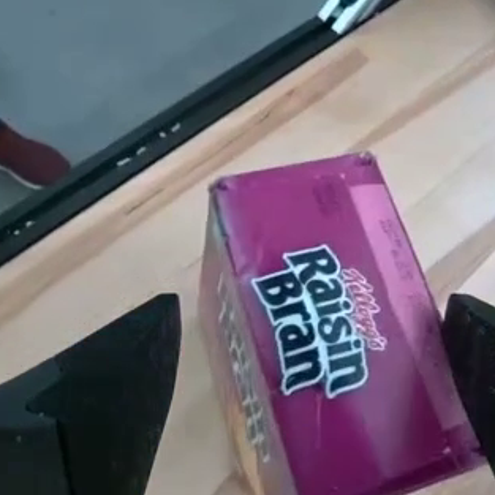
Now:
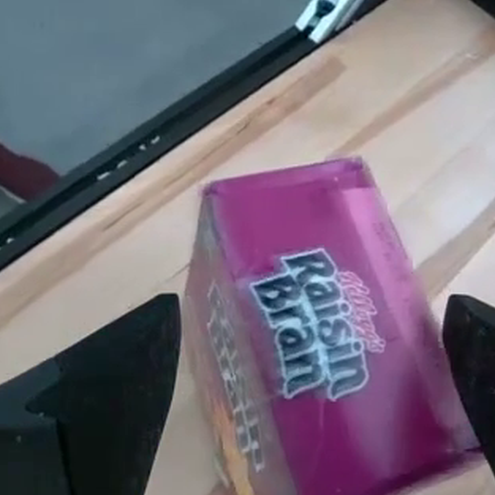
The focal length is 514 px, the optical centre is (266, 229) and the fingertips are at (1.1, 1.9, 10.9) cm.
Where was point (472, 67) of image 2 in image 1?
out of view
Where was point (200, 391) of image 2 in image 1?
[219, 380]
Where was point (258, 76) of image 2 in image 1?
[278, 67]
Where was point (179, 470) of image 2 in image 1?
[196, 457]
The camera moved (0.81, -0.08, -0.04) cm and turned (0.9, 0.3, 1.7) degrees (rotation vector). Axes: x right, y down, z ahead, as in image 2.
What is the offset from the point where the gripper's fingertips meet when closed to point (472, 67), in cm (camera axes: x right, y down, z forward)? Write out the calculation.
Match in image 1: out of view, so can't triangulate
Depth ≈ 29.9 cm
Right of the camera = (x - centre x) · depth / focal length = (472 - 266) · 29.9 / 514 = 12.0 cm
Down from the camera = (y - centre y) · depth / focal length = (67 - 229) · 29.9 / 514 = -9.4 cm
From the fingertips = (right, down, depth) - fingertips = (12.0, -9.4, 29.9) - (1.1, 1.9, 10.9) = (10.9, -11.3, 19.0) cm
Would closing now pinch that exact spot? no
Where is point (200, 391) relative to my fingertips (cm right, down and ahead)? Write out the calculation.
Match in image 1: (219, 380)
Lens distortion: small
Corrected for the turn = (219, 380) rotated by (-0.9, -0.3, -1.7) degrees = (221, 390)
Disparity in x = 221 - 200 = 21 px
Pixels from centre = 221 - 266 = -45 px
Depth = (focal length · move right - pixels from centre · move ahead) / disparity = (514 · 0.81 - (-45) · (-0.04)) / 21 = (416.34 - 1.8) / 21 = 414.54 / 21 = 19.7 cm
Right of the camera = (x - centre x) · depth / focal length = (200 - 266) · 19.7 / 514 = -2.5 cm
Down from the camera = (y - centre y) · depth / focal length = (391 - 229) · 19.7 / 514 = 6.2 cm
From the fingertips = (right, down, depth) - fingertips = (-2.5, 6.2, 19.7) - (1.1, 1.9, 10.9) = (-3.6, 4.3, 8.8) cm
Would closing now pinch that exact spot? no
